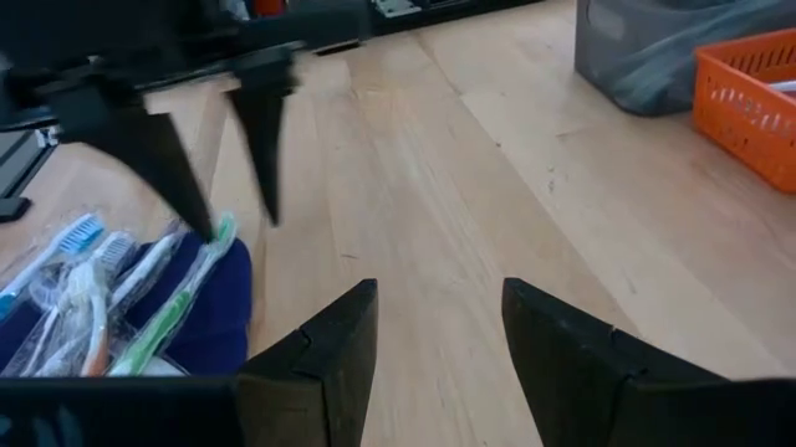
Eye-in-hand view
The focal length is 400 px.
Prompt: how far up or down should you move the gripper, in its own frame, to line up on the toothbrush near (131, 364), in cm? Count up as positive.
Response: -7.7

Prompt: Along the approach axis only, how far from the fingertips to the toothbrush near (131, 364), in cm?
Response: 6.3

Prompt: How far must the end effector travel sideways and vertically to aim directly at the orange basket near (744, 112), in cm? Positive means right and up.
Response: [+20.7, +3.4]

Prompt: How far to the side of the end effector does the toothbrush near (131, 364) lie, in cm? Positive means right.
Response: -14.3

Prompt: How much does the wrist need to advance for the fingertips to be even with the orange basket, in cm?
Response: 16.6

